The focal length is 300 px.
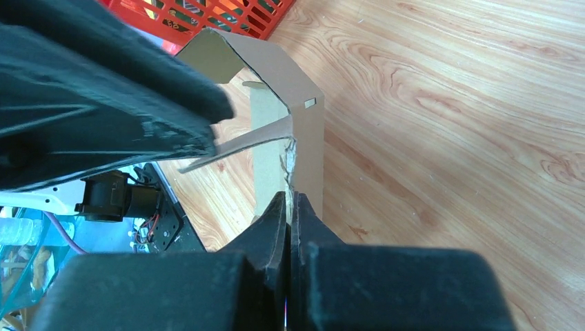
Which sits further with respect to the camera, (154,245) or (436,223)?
(154,245)

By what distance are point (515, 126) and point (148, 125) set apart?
29.8 cm

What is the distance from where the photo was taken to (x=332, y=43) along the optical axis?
0.403 m

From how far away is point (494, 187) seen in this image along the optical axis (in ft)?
0.854

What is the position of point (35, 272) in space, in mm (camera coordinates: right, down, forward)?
(-735, 315, 848)

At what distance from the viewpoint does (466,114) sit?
11.24 inches

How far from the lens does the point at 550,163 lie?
0.788 ft

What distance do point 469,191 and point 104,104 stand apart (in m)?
0.292

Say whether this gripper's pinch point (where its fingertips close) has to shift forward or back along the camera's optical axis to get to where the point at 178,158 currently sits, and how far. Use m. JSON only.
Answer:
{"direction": "back", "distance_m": 0.052}

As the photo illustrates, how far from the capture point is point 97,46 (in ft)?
0.284

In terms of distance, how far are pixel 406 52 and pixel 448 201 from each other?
0.172 m

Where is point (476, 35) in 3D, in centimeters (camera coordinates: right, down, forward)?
(18.7, -12.9, 29.3)

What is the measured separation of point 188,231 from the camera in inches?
20.09

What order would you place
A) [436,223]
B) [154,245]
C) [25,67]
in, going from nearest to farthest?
1. [25,67]
2. [436,223]
3. [154,245]

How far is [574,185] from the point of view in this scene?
22.9 centimetres

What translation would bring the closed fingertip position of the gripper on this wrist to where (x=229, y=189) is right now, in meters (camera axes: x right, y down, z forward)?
(-0.090, 0.023, 0.323)

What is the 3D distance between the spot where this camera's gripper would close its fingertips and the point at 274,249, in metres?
0.072

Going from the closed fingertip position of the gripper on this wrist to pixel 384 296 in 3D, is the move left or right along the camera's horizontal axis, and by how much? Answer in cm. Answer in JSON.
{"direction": "right", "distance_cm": 1.6}

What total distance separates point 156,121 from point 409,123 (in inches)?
11.36

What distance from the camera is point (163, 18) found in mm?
372

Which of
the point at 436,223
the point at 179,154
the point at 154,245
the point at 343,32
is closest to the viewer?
the point at 179,154

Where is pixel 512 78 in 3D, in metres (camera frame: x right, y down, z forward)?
(0.204, -0.078, 0.268)

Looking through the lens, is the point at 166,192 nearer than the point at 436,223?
No

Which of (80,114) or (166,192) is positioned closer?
(80,114)

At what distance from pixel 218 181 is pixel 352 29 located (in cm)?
30.6

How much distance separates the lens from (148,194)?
0.547 m

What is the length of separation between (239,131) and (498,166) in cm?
35.2
